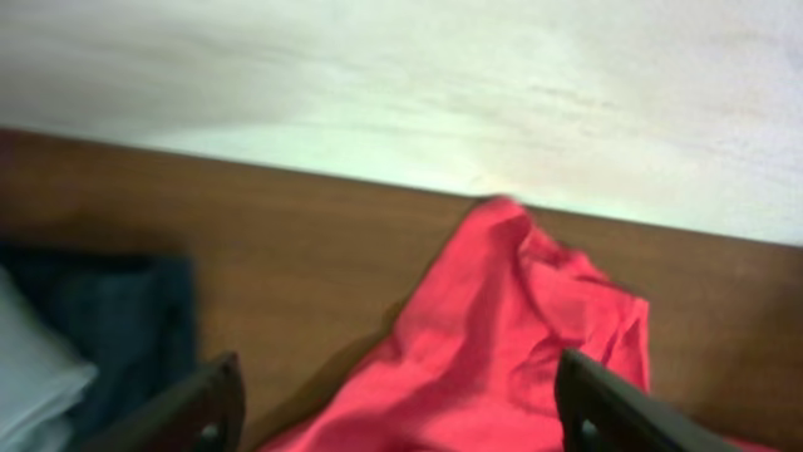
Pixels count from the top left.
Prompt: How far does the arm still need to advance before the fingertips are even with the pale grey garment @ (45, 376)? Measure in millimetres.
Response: 74 millimetres

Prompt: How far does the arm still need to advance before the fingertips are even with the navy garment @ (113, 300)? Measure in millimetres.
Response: 118 millimetres

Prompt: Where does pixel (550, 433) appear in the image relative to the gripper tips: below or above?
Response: below

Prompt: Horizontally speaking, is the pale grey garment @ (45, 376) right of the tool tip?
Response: nope

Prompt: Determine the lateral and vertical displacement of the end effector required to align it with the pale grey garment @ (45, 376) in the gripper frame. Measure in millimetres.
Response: 174 millimetres to the left, 80 millimetres down

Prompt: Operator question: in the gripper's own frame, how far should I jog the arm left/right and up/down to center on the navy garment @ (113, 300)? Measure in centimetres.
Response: 16.5 centimetres to the left, 6.7 centimetres down

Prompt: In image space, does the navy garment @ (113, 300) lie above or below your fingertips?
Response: above

